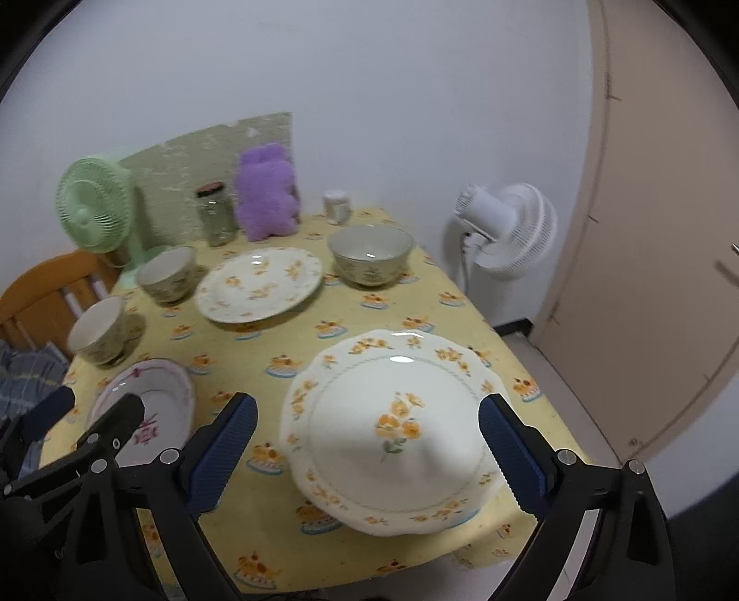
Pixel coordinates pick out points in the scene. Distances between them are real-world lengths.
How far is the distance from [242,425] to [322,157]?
2.228ft

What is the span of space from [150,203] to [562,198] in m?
1.401

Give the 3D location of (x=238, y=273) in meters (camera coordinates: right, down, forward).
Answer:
(-0.225, -0.076, 0.458)

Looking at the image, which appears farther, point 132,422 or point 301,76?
point 301,76

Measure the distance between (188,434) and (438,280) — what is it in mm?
411

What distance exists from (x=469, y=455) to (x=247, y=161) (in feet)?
2.223

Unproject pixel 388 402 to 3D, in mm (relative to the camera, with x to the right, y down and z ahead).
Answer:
(21, 86, 279)

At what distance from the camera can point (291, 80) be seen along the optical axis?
0.467 metres

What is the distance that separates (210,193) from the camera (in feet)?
1.654

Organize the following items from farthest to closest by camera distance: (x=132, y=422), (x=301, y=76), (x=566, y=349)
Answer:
1. (x=566, y=349)
2. (x=301, y=76)
3. (x=132, y=422)

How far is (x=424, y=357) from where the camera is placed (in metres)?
0.306

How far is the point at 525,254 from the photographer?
0.592 meters

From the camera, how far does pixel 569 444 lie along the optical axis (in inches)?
8.89

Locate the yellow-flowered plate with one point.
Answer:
[393,430]

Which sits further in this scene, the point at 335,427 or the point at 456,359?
the point at 456,359

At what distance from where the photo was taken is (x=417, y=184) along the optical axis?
2.386 feet

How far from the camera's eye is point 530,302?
4.061 feet

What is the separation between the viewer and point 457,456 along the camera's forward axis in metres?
0.229
